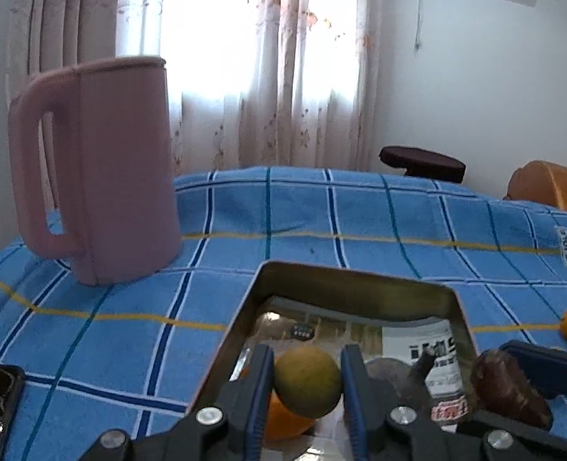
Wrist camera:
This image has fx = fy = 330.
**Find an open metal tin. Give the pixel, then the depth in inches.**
column 358, row 282, 9 inches

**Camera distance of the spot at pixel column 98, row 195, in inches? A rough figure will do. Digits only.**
10

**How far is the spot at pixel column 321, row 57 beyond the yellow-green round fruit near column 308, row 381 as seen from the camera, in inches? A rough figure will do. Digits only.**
62

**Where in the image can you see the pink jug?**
column 97, row 166

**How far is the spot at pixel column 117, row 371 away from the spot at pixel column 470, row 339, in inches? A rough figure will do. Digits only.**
9

